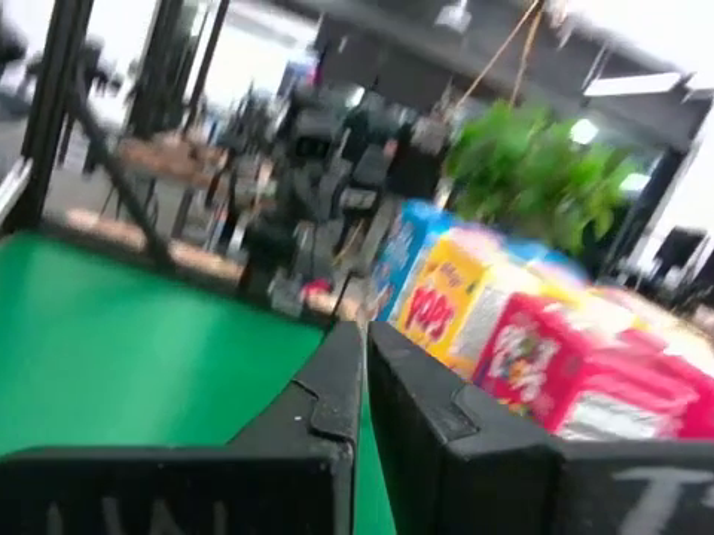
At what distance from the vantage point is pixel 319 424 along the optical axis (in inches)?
2.43

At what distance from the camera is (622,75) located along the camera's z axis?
9.582 ft

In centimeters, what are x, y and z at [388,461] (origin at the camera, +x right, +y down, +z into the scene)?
(0.6, 3.4, 8.6)

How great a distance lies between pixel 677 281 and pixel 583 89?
1.261m

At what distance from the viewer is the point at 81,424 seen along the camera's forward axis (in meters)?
0.413

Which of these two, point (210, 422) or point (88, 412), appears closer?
point (88, 412)

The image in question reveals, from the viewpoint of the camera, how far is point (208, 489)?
35 mm

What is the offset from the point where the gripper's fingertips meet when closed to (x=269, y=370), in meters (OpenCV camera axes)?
(-0.120, 0.119, 0.527)

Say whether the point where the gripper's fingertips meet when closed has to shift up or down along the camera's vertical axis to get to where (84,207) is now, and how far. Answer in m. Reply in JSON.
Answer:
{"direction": "up", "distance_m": 0.115}

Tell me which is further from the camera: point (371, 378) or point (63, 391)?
point (63, 391)

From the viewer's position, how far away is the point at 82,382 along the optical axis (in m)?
0.463

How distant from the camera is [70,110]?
26.57 inches

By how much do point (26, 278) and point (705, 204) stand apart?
301.8 centimetres

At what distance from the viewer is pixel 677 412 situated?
0.905 feet

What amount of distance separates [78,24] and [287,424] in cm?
78.9

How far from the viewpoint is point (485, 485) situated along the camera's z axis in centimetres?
5.0

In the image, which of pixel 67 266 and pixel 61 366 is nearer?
pixel 61 366

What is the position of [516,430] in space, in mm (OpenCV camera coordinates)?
(20, 21, 62)

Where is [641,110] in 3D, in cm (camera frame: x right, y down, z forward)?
(164.9, -91.2, 288.1)

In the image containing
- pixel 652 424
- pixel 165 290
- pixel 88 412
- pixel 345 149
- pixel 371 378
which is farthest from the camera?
pixel 165 290

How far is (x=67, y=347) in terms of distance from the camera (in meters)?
0.506

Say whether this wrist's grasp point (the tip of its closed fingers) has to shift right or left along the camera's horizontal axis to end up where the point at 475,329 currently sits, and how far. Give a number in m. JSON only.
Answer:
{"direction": "right", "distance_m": 0.081}

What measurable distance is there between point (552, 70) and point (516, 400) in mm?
3041

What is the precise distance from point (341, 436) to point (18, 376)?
0.500 meters

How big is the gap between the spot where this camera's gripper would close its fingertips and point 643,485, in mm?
75

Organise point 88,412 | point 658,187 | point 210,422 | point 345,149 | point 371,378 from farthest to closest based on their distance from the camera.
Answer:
point 658,187 > point 345,149 > point 210,422 > point 88,412 > point 371,378

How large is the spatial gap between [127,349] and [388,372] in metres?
0.546
